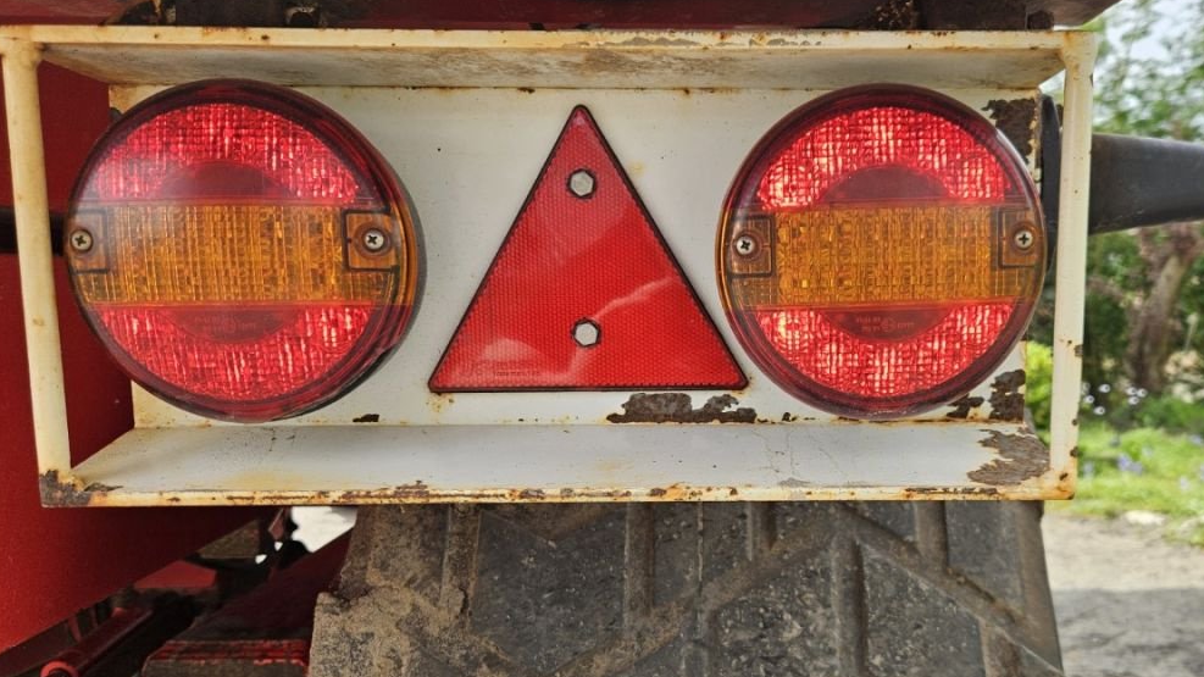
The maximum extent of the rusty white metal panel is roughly 17.0 inches.
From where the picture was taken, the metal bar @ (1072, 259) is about 18.7 inches away.
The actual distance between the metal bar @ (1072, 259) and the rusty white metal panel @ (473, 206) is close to 9.7 inches.
